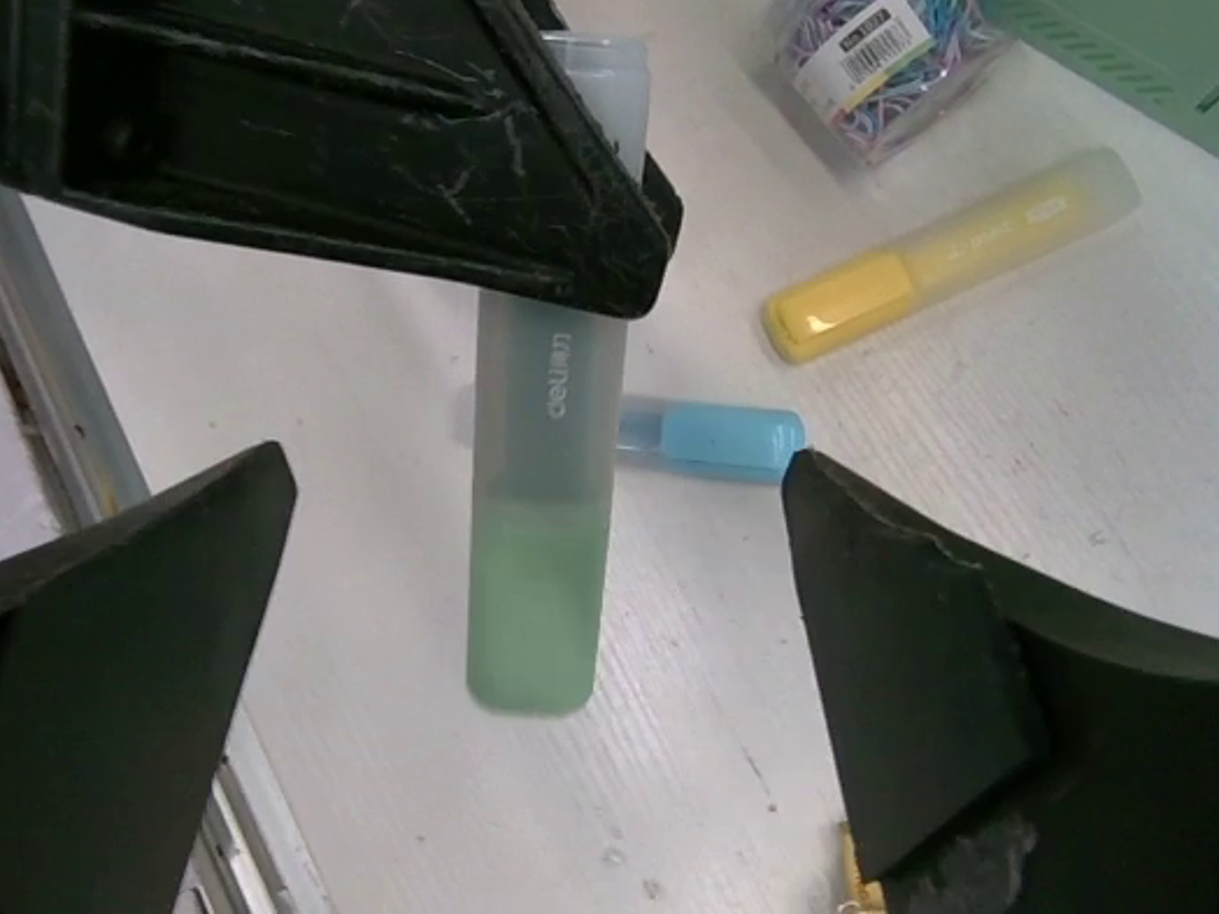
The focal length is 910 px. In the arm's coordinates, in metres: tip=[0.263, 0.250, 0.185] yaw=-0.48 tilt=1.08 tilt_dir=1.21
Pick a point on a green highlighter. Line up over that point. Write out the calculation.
Green highlighter: at (552, 361)
Where the gripper would land: (536, 471)
Offset right in the image ≈ 0.006 m
Offset up in the image ≈ 0.015 m
Image right, in the arm's axes = (cos(yaw), sin(yaw)) = (cos(-0.48), sin(-0.48)) = (0.887, -0.462)
Image up, in the arm's axes = (-sin(yaw), cos(yaw)) = (0.462, 0.887)
Move = offset right · image right + offset up · image up = 0.006 · (0.887, -0.462) + 0.015 · (0.462, 0.887) = (0.012, 0.011) m
Goal = tip + move = (0.263, 0.250) + (0.012, 0.011) = (0.275, 0.261) m
Distance to move = √(0.012² + 0.011²) = 0.016 m
Lined up to begin with (within 0.02 m)? 0.016 < 0.02, so yes
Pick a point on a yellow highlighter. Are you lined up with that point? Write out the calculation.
Yellow highlighter: at (1082, 194)
Where the gripper would land: (536, 471)
Offset right in the image ≈ 0.132 m
Offset up in the image ≈ 0.093 m
Image right, in the arm's axes = (cos(yaw), sin(yaw)) = (cos(-0.48), sin(-0.48)) = (0.887, -0.462)
Image up, in the arm's axes = (-sin(yaw), cos(yaw)) = (0.462, 0.887)
Move = offset right · image right + offset up · image up = 0.132 · (0.887, -0.462) + 0.093 · (0.462, 0.887) = (0.160, 0.022) m
Goal = tip + move = (0.263, 0.250) + (0.160, 0.022) = (0.423, 0.272) m
Distance to move = √(0.160² + 0.022²) = 0.162 m
Lined up (within 0.02 m)? 0.162 ≥ 0.02, so no
